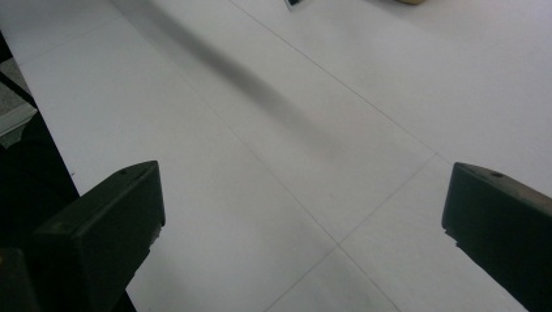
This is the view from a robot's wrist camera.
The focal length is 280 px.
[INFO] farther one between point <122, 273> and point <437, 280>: Point <437, 280>.
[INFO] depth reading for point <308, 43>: 25 cm.
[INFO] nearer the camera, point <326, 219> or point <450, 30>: Point <326, 219>.
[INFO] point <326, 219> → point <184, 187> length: 10 cm.
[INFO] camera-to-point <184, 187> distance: 19 cm.
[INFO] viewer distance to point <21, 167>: 27 cm.
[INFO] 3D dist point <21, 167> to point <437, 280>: 36 cm.
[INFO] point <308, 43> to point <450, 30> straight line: 13 cm.
